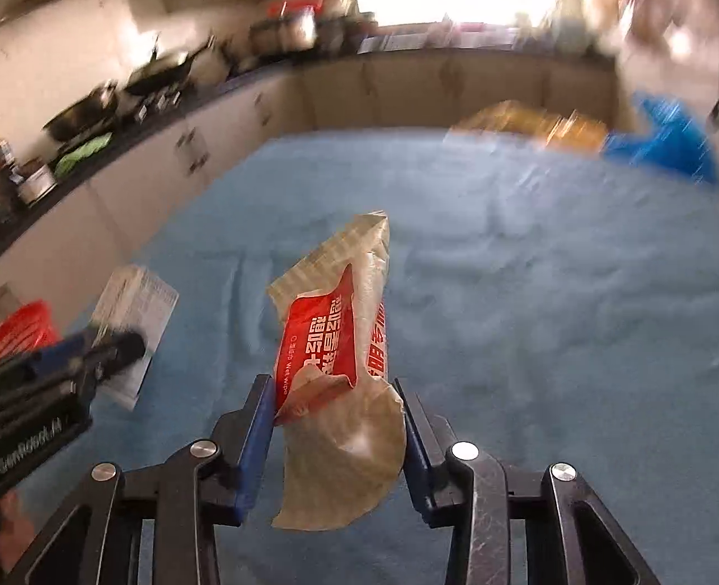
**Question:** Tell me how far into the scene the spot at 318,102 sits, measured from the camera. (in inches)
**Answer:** 57.8 inches.

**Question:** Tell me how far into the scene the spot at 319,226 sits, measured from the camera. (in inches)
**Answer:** 11.6 inches.

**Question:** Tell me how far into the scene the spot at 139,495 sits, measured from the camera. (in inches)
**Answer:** 2.2 inches.

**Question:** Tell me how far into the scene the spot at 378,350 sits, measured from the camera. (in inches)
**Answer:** 4.4 inches.

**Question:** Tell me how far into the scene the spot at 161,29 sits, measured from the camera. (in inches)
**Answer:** 43.3 inches.

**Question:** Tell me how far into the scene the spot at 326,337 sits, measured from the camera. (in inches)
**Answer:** 4.9 inches.

